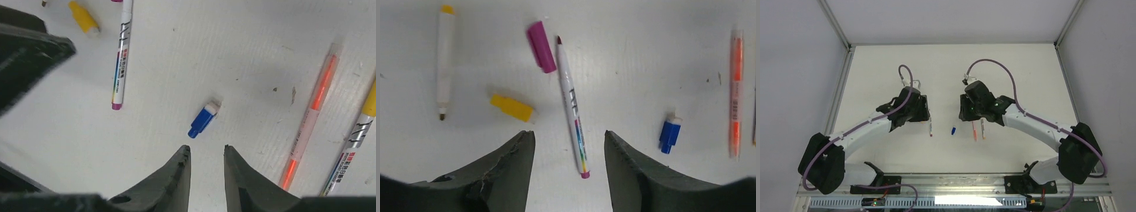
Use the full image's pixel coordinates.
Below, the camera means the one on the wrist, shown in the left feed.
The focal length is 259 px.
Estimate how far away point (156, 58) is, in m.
0.257
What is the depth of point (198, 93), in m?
0.251
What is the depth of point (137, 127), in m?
0.282
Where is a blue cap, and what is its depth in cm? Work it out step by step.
Location: (202, 121)
Edges: (189, 136), (217, 101)
Size in the image = √((217 − 189)² + (136 − 101)²) = 45 px
Real size ≈ 4.5 cm
Depth = focal length × real size / size in the image = 259 × 4.5 / 45 = 25.9 cm
